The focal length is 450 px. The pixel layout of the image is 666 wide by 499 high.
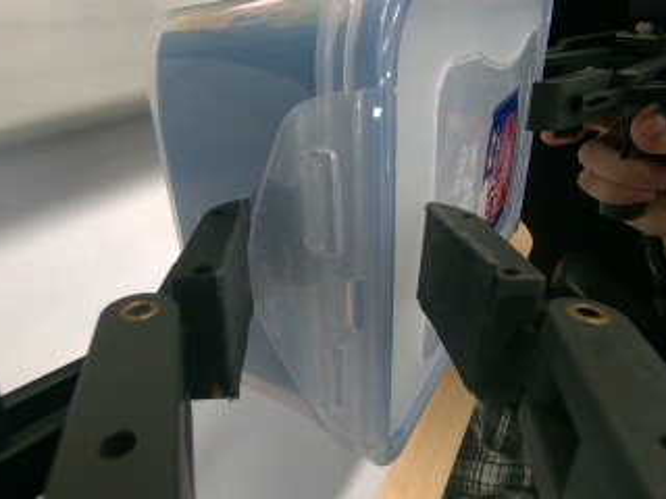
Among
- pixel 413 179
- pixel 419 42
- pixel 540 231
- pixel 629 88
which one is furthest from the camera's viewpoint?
pixel 540 231

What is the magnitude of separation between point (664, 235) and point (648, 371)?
291 mm

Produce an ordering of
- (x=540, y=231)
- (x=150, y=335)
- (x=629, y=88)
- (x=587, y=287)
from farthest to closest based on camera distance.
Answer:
(x=540, y=231) → (x=587, y=287) → (x=629, y=88) → (x=150, y=335)

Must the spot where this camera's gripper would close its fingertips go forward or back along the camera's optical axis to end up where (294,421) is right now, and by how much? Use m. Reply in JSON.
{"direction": "forward", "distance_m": 0.111}

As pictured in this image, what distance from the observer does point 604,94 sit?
0.212 metres

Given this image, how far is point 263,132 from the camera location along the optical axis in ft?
0.392

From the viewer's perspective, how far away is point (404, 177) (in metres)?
0.122

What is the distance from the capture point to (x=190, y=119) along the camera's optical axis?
13.5 centimetres

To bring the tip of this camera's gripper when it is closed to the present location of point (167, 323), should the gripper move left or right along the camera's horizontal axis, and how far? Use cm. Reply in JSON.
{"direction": "left", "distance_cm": 3.0}

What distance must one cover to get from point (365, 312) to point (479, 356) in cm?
4.1

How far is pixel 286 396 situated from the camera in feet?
0.536

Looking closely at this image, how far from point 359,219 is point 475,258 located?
3.1 cm

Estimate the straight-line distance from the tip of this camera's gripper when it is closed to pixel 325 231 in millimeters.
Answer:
10

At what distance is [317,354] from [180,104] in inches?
3.47

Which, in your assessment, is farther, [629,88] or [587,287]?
[587,287]

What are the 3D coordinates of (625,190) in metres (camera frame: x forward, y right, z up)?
(0.284, 0.178, 0.036)

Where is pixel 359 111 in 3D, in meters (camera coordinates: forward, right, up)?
(0.100, 0.006, 0.030)

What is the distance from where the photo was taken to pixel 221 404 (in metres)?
0.207

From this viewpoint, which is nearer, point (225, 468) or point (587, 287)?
point (225, 468)

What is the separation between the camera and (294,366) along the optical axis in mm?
152

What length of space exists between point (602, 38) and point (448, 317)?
0.253 meters

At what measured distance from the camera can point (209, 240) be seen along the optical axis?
94 millimetres

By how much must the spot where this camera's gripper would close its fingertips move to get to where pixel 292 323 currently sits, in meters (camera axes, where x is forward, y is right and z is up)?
(0.032, -0.017, -0.022)

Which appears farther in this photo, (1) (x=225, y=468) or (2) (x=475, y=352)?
(1) (x=225, y=468)

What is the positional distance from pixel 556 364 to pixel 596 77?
193 millimetres

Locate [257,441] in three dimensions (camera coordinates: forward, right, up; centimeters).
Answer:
(20.7, -3.5, -8.9)

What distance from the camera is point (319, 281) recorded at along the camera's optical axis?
0.127m
